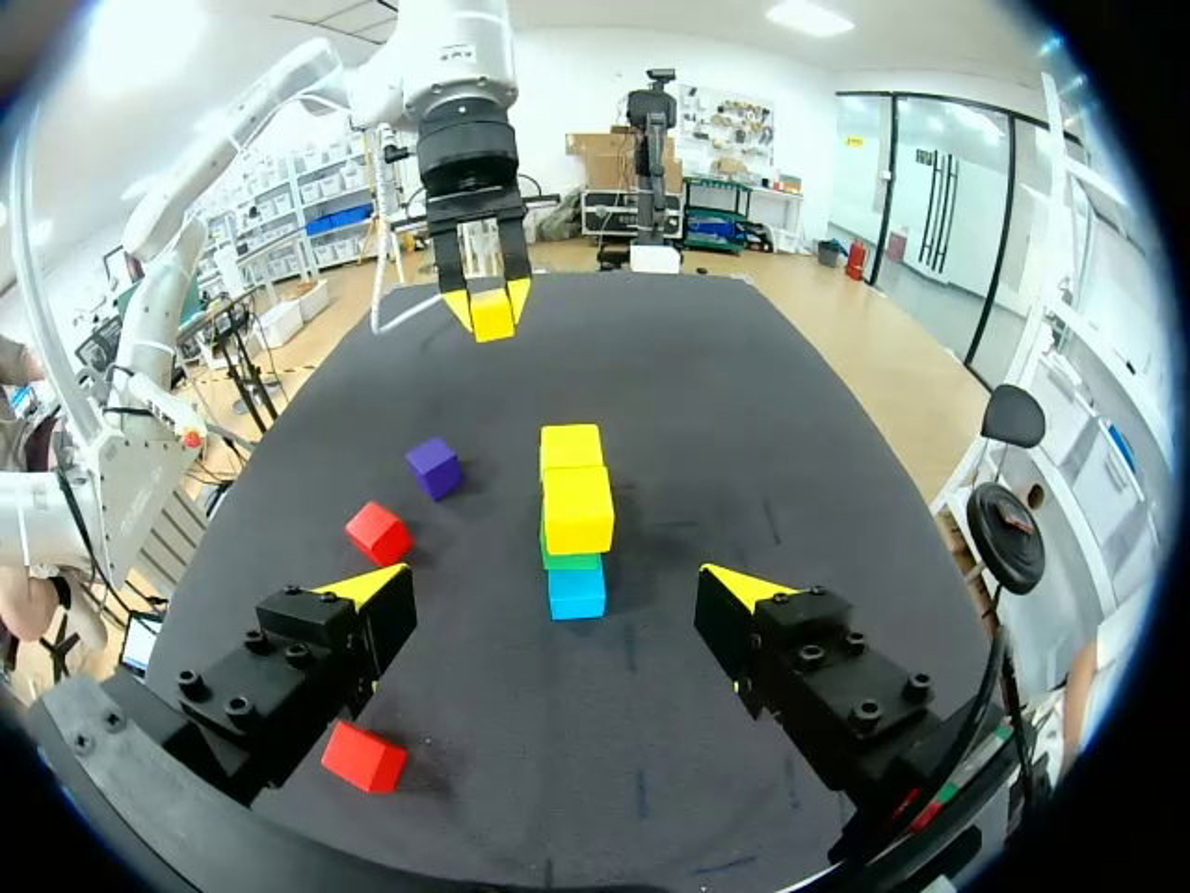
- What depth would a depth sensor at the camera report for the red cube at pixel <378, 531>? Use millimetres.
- 229 millimeters.
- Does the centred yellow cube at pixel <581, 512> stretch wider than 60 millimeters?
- No.
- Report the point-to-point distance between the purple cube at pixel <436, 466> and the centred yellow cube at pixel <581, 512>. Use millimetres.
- 147 millimeters.
